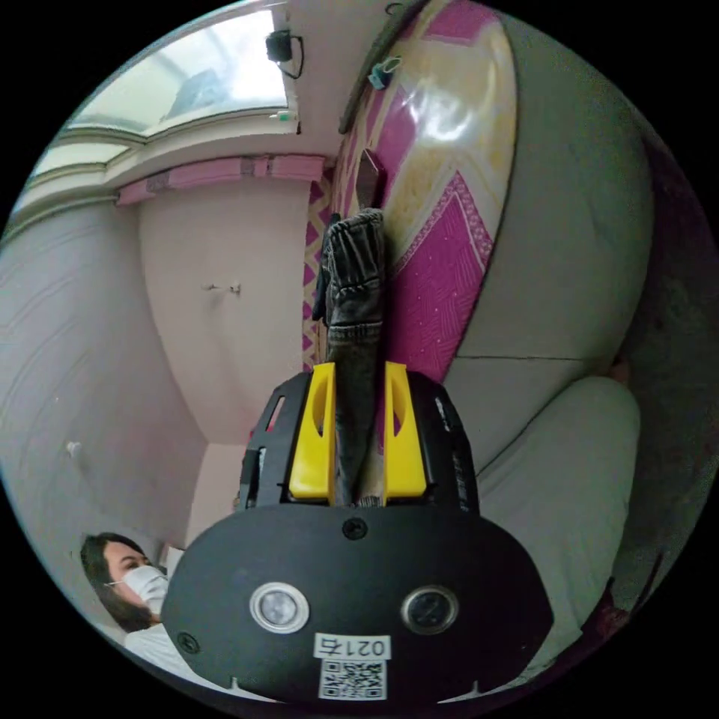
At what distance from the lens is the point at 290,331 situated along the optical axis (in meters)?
3.012

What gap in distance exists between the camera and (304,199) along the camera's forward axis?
2.043 metres

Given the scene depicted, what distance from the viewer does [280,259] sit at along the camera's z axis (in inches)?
94.74

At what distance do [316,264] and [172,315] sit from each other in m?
2.323

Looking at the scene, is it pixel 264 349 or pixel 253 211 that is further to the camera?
pixel 264 349

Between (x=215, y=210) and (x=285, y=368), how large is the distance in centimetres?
256.9

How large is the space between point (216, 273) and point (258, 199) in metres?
1.098

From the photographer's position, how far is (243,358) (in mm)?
3089

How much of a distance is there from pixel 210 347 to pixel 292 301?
151.9 centimetres

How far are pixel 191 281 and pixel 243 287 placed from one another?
810mm

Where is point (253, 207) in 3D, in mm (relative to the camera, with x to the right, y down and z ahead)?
(-1308, -1913, 1948)

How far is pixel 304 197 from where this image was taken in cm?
202.4

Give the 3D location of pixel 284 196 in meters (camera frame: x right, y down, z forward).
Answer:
(-0.926, -2.018, 1.968)

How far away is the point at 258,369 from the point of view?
10.746 feet

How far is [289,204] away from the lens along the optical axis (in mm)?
2035

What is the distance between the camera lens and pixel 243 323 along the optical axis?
277.0 centimetres

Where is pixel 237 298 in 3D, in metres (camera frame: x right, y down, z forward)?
(-1.696, -0.916, 2.543)

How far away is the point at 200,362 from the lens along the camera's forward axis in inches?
114.50

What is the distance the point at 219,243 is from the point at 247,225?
1.474 feet
